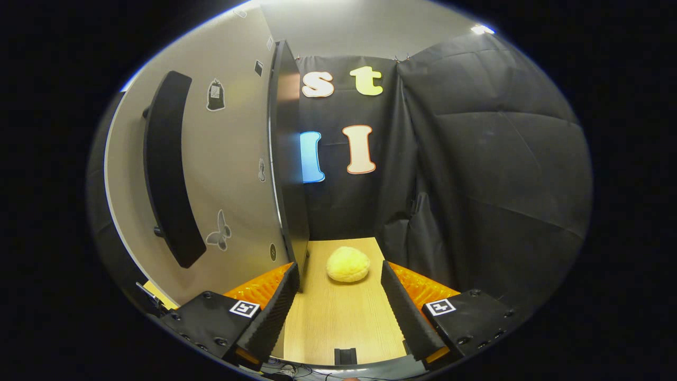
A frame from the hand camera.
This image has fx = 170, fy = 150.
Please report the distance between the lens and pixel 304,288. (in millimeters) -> Around 497 millimeters.
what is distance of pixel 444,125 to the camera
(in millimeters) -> It's 605 millimeters away.
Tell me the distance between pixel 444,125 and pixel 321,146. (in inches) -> Approximately 24.9 inches.
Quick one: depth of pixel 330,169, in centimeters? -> Depth: 90.5 centimeters.
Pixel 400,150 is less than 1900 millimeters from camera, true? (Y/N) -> Y
